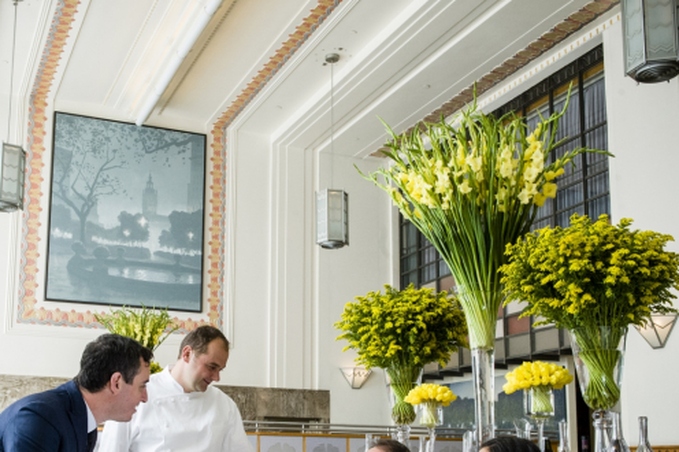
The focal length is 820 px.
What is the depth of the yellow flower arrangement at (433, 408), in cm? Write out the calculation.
Endpoints: (444, 385), (420, 424)
Actual size ≈ 20.8 cm
Size in the image = sqrt((444 - 420)^2 + (424 - 385)^2) = 46 px
Distance = focal length * actual size / size in the image = 820 * 20.8 / 46 = 370.8 cm
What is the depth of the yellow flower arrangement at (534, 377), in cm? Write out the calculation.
Endpoints: (503, 385), (573, 379)
Actual size ≈ 26.7 cm
Size in the image = sqrt((573 - 503)^2 + (385 - 379)^2) = 70 px
Distance = focal length * actual size / size in the image = 820 * 26.7 / 70 = 312.8 cm
